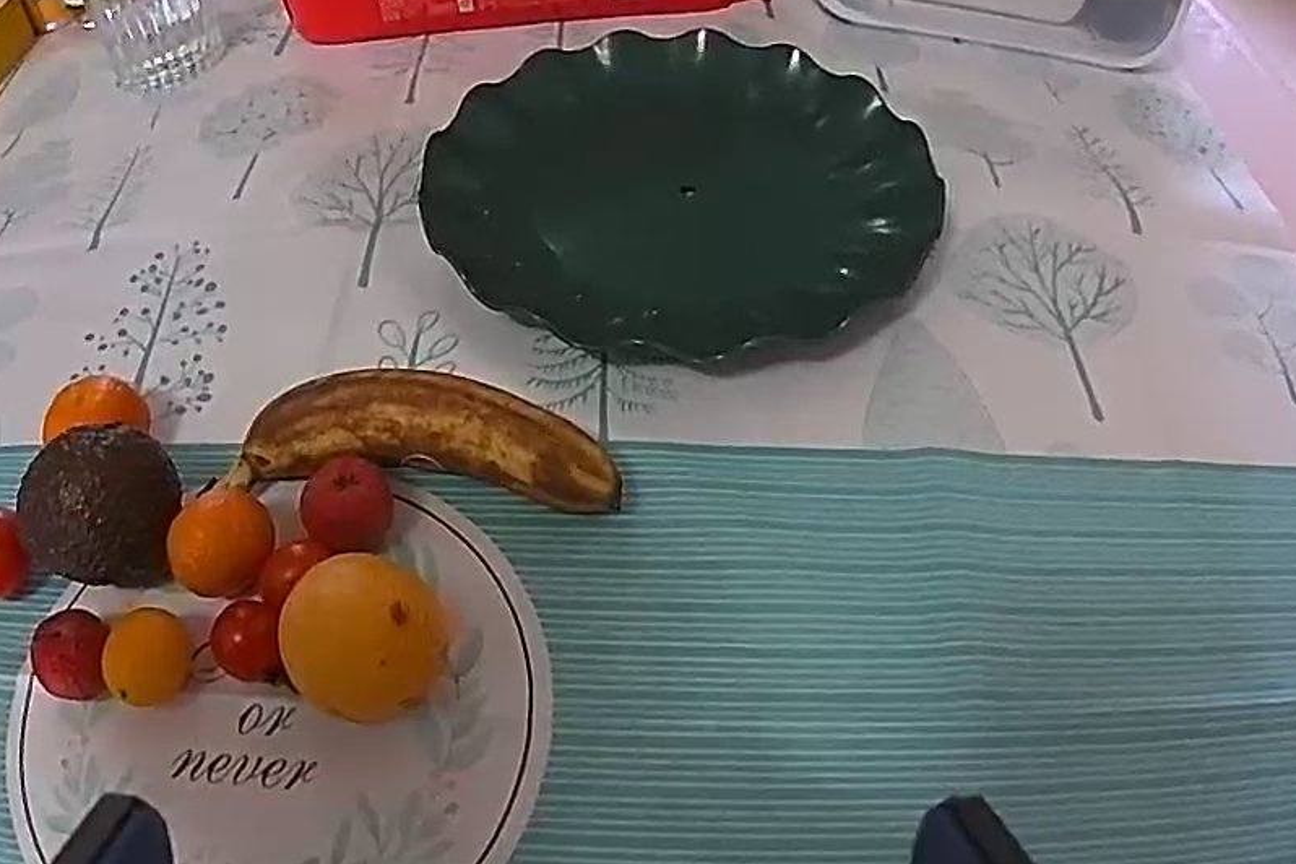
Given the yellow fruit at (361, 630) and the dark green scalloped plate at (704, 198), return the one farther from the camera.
dark green scalloped plate
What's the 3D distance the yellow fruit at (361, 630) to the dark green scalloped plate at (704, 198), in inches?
10.7
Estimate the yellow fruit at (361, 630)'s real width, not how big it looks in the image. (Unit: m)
0.052
